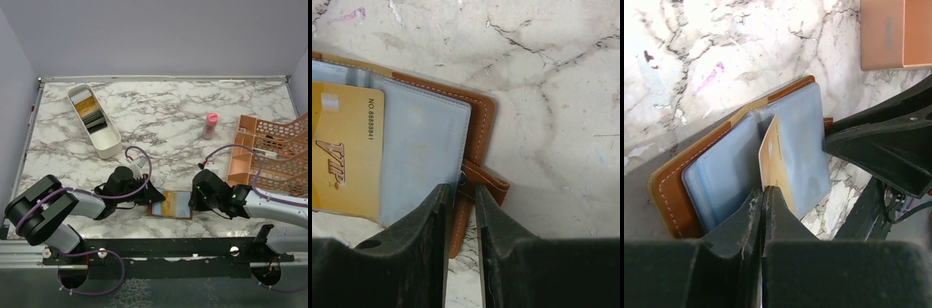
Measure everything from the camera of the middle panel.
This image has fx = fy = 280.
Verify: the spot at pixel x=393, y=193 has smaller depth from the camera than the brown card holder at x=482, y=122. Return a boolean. False
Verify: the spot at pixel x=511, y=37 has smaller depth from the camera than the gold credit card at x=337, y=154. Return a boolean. True
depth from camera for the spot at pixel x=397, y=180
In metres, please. It's roughly 0.164 metres from the lens.
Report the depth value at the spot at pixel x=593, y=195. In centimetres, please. About 13.8 centimetres from the camera.
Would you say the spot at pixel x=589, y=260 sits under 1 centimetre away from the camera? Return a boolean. False
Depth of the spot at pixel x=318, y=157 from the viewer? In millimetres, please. Somewhere near 164 millimetres.
